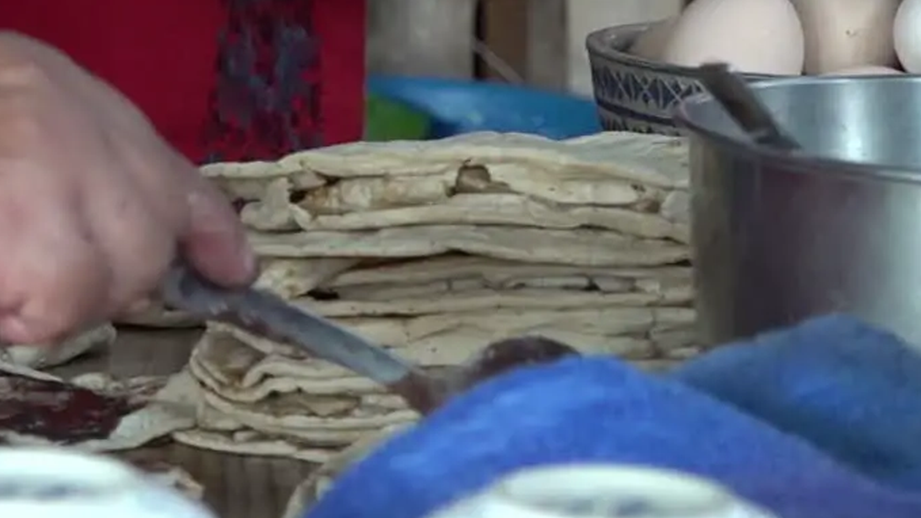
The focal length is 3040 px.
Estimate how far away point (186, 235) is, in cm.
83.5
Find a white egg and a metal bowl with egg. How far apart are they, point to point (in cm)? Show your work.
White egg: at (739, 30), depth ≈ 120.4 cm
Metal bowl with egg: at (777, 40), depth ≈ 120.8 cm
Offset across the image ≈ 1.6 cm
Depth offset = 120.8 − 120.4 = 0.4 cm
Total distance = √(offset across the image² + depth offset²) = √(1.6² + 0.4²) = 1.6 cm
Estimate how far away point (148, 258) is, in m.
0.81
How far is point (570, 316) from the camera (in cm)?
99.0
